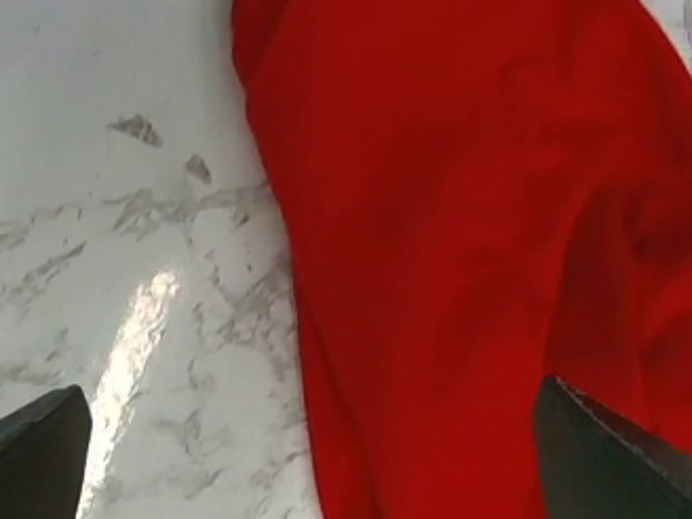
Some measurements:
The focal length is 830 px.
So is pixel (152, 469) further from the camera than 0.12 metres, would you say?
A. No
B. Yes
B

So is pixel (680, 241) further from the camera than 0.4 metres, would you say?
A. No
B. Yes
A

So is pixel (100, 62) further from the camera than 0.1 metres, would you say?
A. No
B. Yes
B

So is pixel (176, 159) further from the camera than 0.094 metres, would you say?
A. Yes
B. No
A

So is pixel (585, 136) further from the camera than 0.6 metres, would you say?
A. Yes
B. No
B

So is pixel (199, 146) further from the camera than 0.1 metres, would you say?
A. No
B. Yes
B

